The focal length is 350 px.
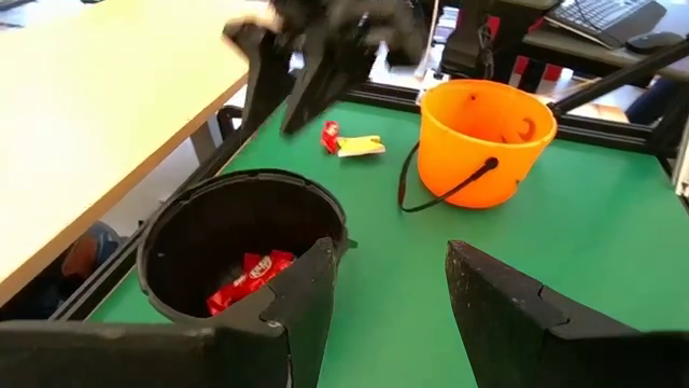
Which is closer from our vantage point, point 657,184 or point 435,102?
point 435,102

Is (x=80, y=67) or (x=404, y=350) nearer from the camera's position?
(x=404, y=350)

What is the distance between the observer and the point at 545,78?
39.85 inches

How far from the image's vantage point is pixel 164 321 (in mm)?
387

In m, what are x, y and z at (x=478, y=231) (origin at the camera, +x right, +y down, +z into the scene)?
(0.184, 0.047, 0.490)

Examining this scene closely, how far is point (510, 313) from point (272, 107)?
262 millimetres

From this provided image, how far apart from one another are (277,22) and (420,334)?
336 millimetres

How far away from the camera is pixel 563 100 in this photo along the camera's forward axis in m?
0.62

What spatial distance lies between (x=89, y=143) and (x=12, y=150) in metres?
0.12

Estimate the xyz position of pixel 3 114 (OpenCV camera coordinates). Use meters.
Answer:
(-0.640, -0.154, 0.643)

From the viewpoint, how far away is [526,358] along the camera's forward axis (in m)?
0.06

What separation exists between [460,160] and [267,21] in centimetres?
28.0

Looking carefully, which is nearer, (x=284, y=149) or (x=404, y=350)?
(x=404, y=350)

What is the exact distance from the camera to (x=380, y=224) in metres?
0.49

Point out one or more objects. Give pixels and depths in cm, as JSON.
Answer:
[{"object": "red candy", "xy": [250, 277], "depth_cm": 38.8}]

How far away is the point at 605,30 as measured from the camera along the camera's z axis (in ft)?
2.71

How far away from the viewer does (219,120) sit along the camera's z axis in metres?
0.68

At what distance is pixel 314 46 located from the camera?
0.24 m
